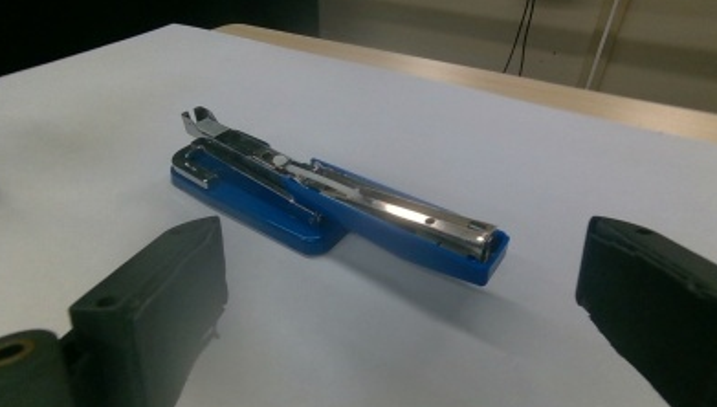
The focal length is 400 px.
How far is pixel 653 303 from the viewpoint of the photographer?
7.1cm

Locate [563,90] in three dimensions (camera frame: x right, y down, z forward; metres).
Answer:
(0.205, -0.113, 0.394)

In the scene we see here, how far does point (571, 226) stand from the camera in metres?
0.215

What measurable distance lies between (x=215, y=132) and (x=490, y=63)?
1.353m

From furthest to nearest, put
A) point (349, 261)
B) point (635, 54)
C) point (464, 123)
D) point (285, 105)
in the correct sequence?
point (635, 54), point (285, 105), point (464, 123), point (349, 261)

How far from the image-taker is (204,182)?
238 mm

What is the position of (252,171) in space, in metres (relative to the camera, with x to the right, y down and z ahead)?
(-0.061, -0.018, 0.231)

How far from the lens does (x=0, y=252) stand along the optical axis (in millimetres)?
223

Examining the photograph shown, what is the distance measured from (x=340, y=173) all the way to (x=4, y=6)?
0.801 meters

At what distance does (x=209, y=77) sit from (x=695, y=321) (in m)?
0.423

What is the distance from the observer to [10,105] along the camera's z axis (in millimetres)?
376

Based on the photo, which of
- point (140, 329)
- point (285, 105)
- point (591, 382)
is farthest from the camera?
point (285, 105)

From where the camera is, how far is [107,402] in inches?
2.43

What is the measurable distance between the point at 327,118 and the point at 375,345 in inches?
8.13

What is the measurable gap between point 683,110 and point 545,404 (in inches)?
13.65

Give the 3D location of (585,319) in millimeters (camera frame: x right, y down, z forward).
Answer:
(99, 51, 171)

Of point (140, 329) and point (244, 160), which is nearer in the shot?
point (140, 329)

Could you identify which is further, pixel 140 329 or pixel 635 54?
pixel 635 54

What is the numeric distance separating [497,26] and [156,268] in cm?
147.3

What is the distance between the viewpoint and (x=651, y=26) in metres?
1.130

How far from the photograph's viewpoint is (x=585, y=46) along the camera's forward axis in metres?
1.237

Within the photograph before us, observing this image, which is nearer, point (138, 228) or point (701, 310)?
point (701, 310)

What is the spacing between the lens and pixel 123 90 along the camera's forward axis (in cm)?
38.9
